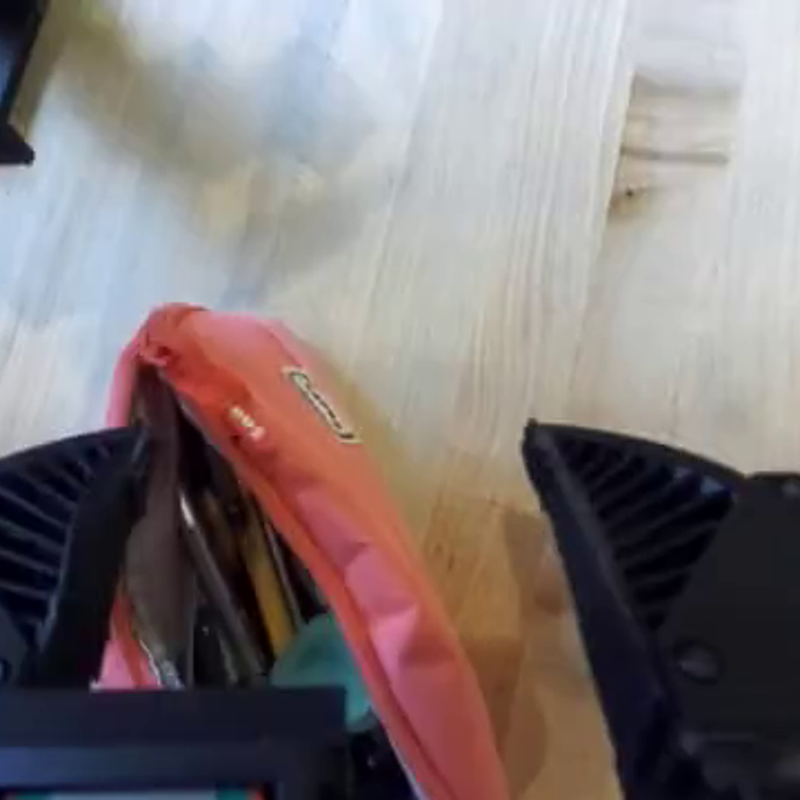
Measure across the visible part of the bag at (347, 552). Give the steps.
Actual size ≈ 16.9 cm
Endpoints: (149, 316), (487, 719)
Size in pixels = √((487 − 149)² + (719 − 316)²) = 526 px
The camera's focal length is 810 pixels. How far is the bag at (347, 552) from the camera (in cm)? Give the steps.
Distance from the camera = focal length × actual size ÷ size in pixels = 810 × 16.9 ÷ 526 = 26.0 cm
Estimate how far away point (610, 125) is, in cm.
35.9
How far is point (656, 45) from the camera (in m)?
0.365
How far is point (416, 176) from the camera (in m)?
0.366
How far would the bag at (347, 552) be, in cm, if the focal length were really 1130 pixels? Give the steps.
Distance from the camera = focal length × actual size ÷ size in pixels = 1130 × 16.9 ÷ 526 = 36.3 cm
